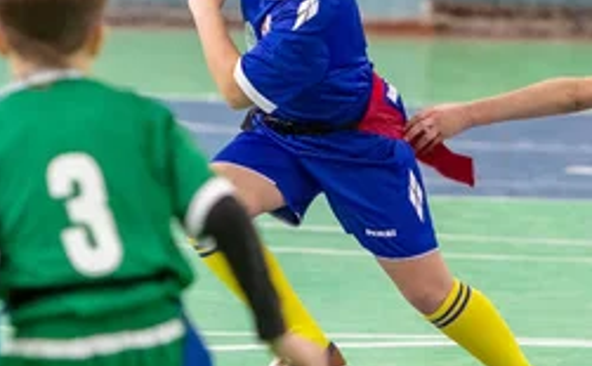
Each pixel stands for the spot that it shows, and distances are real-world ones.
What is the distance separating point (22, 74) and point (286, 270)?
9763 millimetres

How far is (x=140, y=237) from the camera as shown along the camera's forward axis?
7503 millimetres

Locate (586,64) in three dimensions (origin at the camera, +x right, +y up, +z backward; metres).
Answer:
(1.96, 0.80, -31.93)

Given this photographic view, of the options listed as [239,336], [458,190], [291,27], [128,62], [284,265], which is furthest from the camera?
[128,62]

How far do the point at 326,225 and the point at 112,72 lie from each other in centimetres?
985

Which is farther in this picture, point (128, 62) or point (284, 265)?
point (128, 62)

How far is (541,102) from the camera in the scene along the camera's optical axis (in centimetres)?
1132

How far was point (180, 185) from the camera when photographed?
758 centimetres

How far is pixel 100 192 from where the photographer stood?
7.43 meters

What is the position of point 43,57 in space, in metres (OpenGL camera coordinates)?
(-0.41, 0.20, -7.59)

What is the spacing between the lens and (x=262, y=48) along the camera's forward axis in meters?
11.9

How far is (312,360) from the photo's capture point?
7.62m

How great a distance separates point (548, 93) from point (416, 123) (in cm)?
34

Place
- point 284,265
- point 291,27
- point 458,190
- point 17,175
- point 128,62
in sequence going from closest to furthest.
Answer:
point 17,175
point 291,27
point 284,265
point 458,190
point 128,62

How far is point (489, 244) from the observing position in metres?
18.7

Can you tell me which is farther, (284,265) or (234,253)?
(284,265)

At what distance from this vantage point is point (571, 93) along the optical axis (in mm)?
11372

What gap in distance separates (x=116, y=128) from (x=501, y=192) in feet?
46.1

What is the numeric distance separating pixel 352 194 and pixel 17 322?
184 inches

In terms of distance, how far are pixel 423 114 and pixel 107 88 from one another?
3.86 meters

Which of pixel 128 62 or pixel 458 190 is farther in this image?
pixel 128 62

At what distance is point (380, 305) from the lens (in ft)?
52.8

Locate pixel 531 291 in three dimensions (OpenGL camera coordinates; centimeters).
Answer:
(84, -38, -1678)
